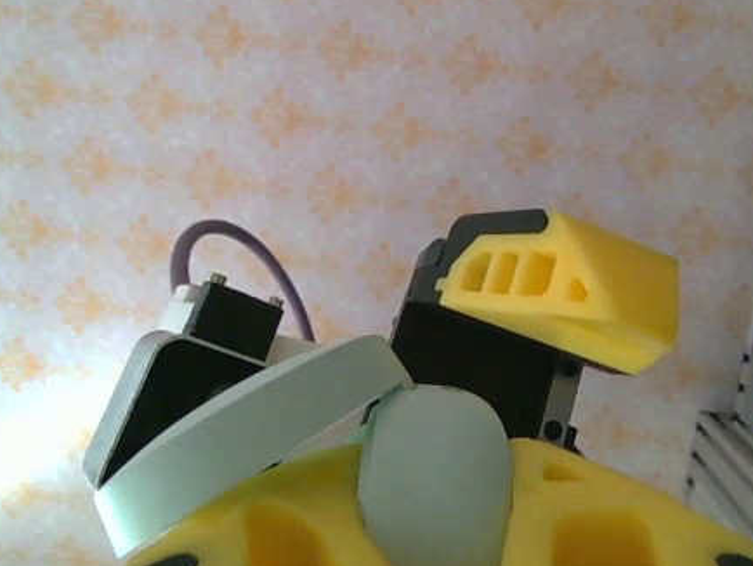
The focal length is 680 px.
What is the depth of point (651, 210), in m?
0.683
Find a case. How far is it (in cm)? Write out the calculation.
Position in the image: (438, 507)
Opposite edges: (361, 513), (509, 513)
Size in pixels = 509 - 361 = 148 px
True size ~ 1.6 cm
Distance from the camera = focal length * true size / size in pixels = 680 * 1.6 / 148 = 7.4 cm
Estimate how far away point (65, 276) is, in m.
0.687
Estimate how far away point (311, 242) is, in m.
0.684
